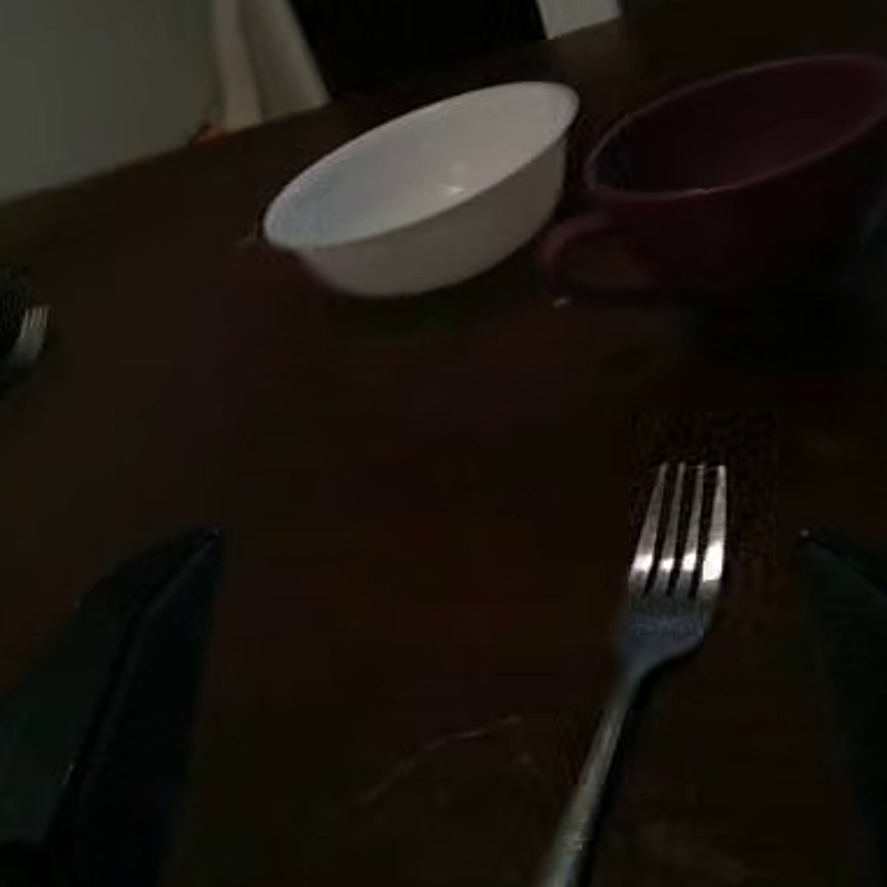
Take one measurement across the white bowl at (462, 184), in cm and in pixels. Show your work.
Real size ≈ 12.1 cm
Opposite edges: (298, 255), (564, 141)
Size in the image = sqrt((564 - 298)^2 + (255 - 141)^2) = 289 px
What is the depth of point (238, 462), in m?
0.377
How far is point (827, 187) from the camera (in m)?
0.259
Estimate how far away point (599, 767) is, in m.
0.201
